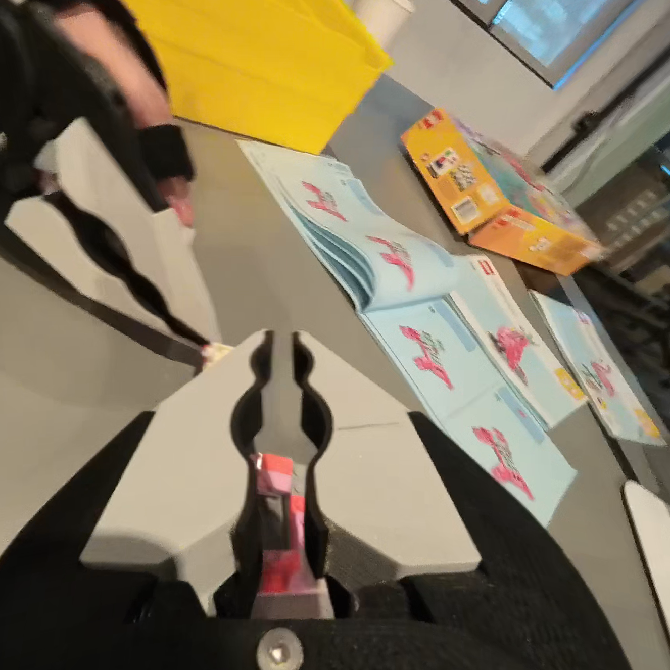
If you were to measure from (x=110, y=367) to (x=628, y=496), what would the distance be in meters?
0.44

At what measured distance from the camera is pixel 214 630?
0.155ft

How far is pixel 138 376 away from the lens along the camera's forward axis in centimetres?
18.3

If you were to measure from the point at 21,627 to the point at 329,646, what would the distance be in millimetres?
43

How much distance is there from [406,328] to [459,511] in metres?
0.27

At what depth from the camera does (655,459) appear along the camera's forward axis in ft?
1.57

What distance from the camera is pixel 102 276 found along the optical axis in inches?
6.79

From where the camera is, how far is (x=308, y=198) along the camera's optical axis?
37.9 centimetres

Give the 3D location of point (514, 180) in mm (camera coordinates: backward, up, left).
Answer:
(-579, 190, -221)

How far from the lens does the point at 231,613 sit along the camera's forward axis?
14.7 centimetres

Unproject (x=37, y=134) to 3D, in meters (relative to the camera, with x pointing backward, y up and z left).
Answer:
(-0.146, 0.074, 0.112)

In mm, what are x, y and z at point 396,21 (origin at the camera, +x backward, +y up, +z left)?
(-628, 428, -75)

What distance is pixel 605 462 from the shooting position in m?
0.41

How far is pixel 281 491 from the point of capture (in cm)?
17.8

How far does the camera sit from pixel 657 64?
0.86 meters
